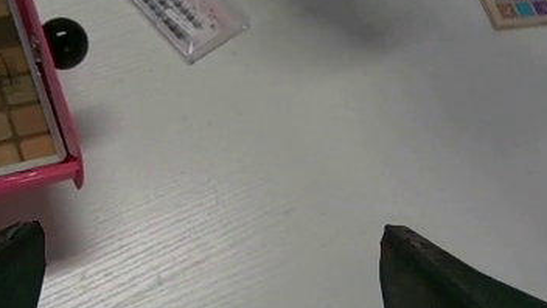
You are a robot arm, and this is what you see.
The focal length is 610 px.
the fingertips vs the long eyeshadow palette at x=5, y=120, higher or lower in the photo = lower
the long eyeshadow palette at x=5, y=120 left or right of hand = left
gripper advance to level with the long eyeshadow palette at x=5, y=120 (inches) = 6
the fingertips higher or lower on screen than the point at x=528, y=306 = higher
